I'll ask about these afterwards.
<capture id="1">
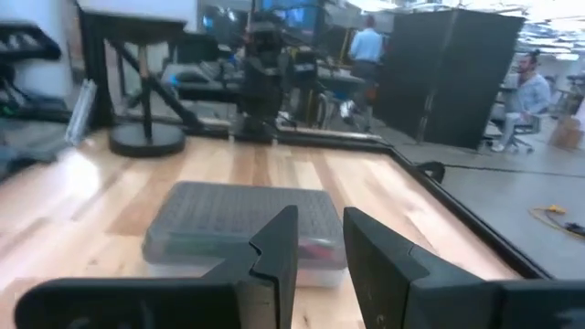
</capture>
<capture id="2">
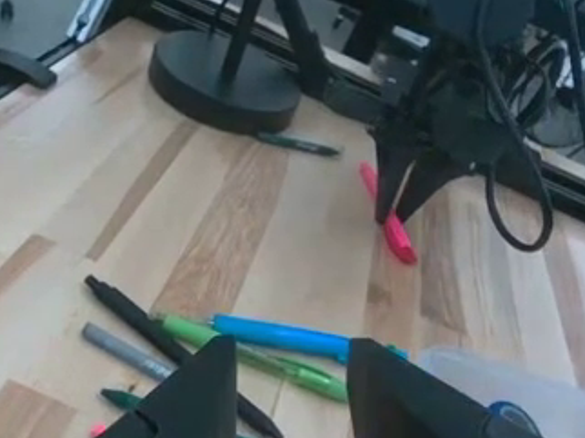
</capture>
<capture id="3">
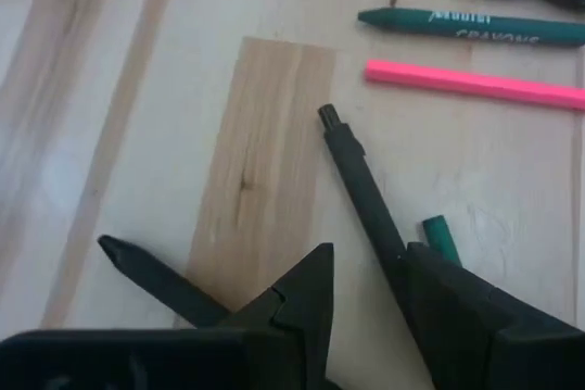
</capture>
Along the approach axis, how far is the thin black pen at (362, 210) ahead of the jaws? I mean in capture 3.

16 mm more.

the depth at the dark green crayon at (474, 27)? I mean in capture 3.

About 134 mm.

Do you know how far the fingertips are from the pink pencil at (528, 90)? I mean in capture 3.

Approximately 85 mm.

